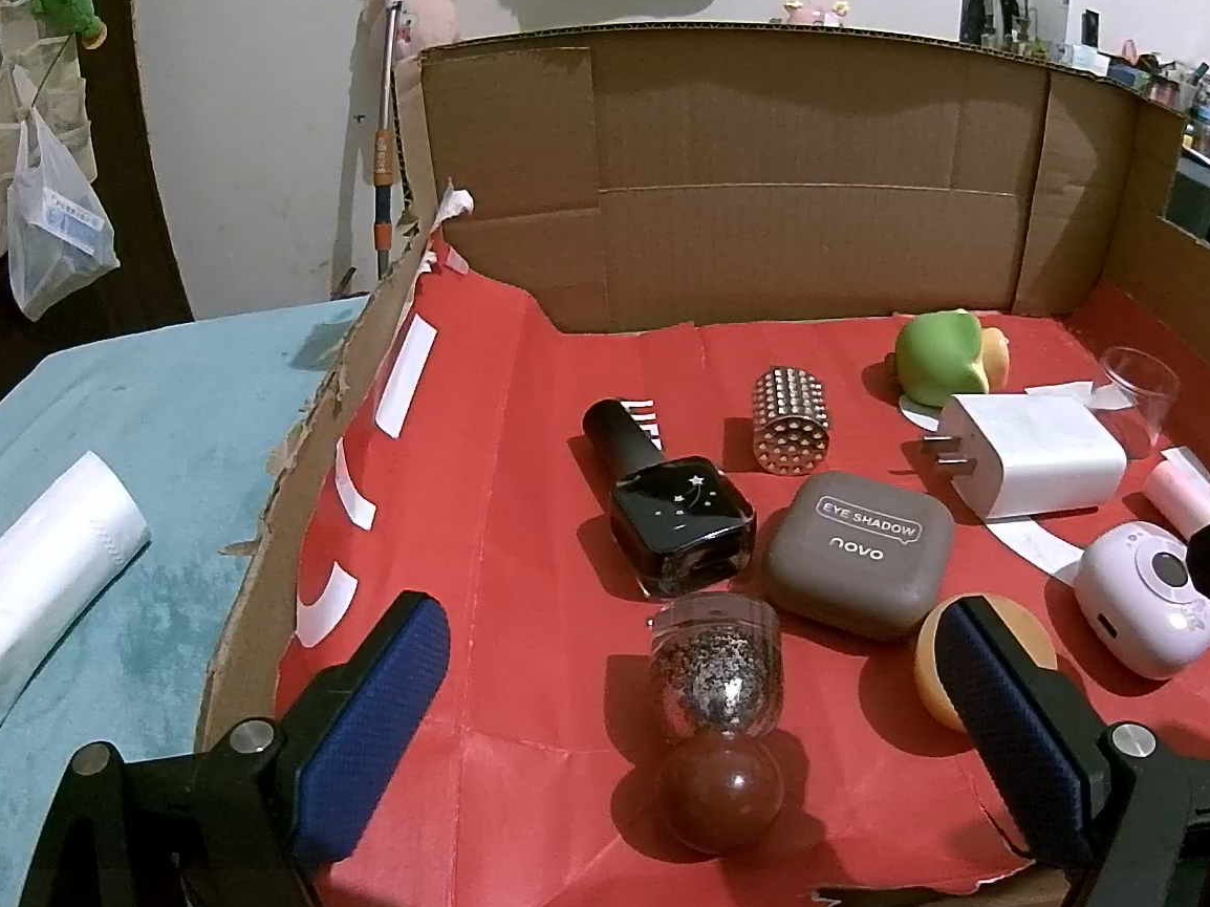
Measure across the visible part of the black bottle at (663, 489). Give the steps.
Actual span ≈ 3.5 cm
Opposite edges: (610, 519), (712, 463)
Span in pixels = √((712 − 610)² + (519 − 463)²) = 116 px
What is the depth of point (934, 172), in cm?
27.0
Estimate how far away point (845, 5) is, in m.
1.043
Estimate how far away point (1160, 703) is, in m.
0.137
